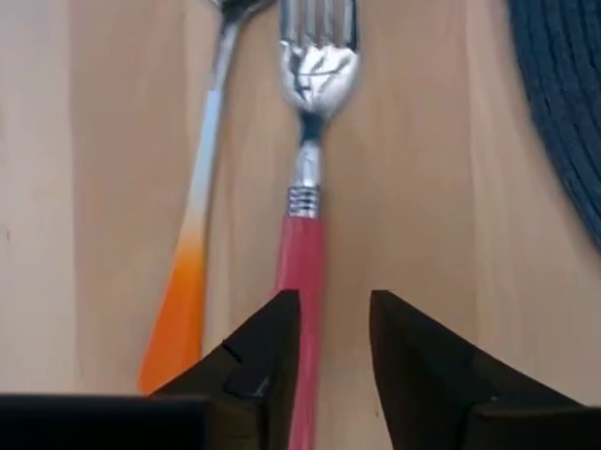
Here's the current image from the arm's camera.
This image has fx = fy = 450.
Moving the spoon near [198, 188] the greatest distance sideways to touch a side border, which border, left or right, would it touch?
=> Right
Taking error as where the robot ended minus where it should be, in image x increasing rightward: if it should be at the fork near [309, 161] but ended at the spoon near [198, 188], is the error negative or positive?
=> Negative
